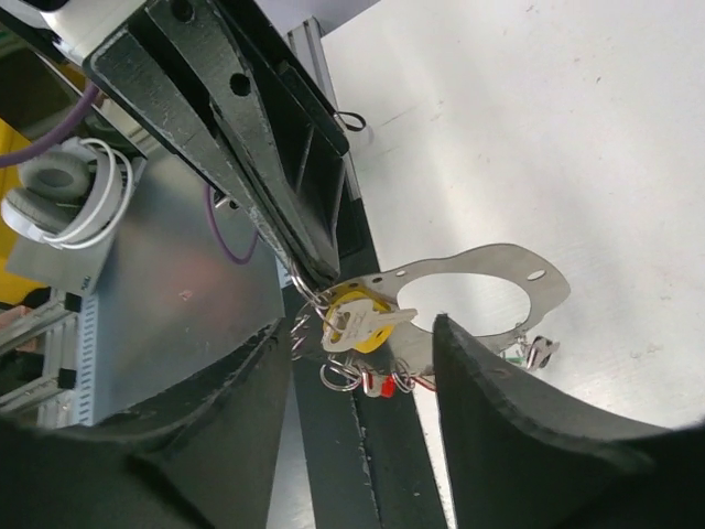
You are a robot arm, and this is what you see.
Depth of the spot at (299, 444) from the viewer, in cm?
48.5 cm
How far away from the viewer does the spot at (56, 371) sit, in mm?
693 mm
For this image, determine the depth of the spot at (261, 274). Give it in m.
0.591 m
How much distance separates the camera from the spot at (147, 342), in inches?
25.7 in
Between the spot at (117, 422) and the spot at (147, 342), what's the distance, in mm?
635 mm
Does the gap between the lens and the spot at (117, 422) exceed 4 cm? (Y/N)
Y
